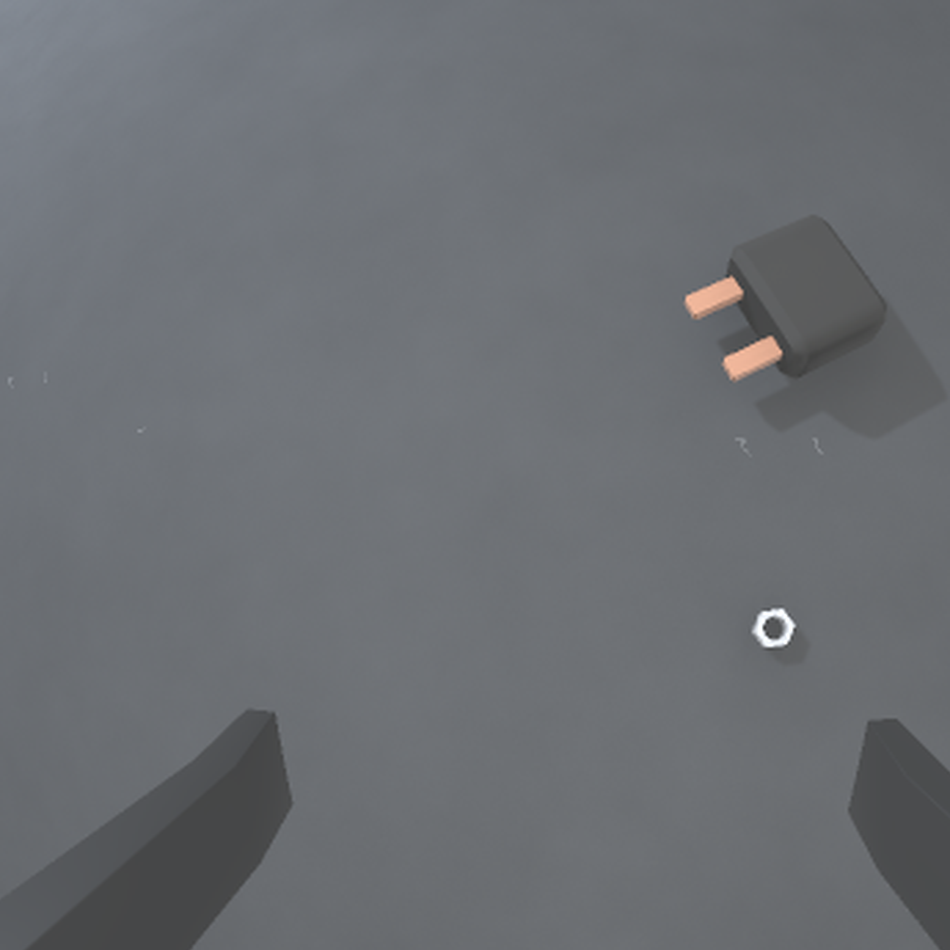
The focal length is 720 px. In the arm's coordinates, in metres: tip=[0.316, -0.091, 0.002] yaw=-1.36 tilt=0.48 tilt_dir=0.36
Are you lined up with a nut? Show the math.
Nut: at (786, 629)
Where the gripper would land: (593, 736)
Offset right in the image ≈ 0.051 m
Offset up in the image ≈ 0.028 m
Image right, in the arm's axes = (cos(yaw), sin(yaw)) = (cos(-1.36), sin(-1.36)) = (0.209, -0.978)
Image up, in the arm's axes = (-sin(yaw), cos(yaw)) = (0.978, 0.209)
Move = offset right × image right + offset up × image up = 0.051 × (0.209, -0.978) + 0.028 × (0.978, 0.209) = (0.038, -0.044) m
Goal = tip + move = (0.316, -0.091) + (0.038, -0.044) = (0.354, -0.135) m
Distance to move = √(0.038² + (-0.044)²) = 0.058 m
Lined up (within 0.02 m)? 0.058 ≥ 0.02, so no
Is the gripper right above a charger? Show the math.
Charger: at (794, 298)
Where the gripper would land: (593, 736)
Offset right in the image ≈ 0.055 m
Offset up in the image ≈ 0.116 m
Image right, in the arm's axes = (cos(yaw), sin(yaw)) = (cos(-1.36), sin(-1.36)) = (0.209, -0.978)
Image up, in the arm's axes = (-sin(yaw), cos(yaw)) = (0.978, 0.209)
Move = offset right × image right + offset up × image up = 0.055 × (0.209, -0.978) + 0.116 × (0.978, 0.209) = (0.125, -0.030) m
Goal = tip + move = (0.316, -0.091) + (0.125, -0.030) = (0.441, -0.121) m
Distance to move = √(0.125² + (-0.030)²) = 0.129 m
Lined up (within 0.02 m)? 0.129 ≥ 0.02, so no
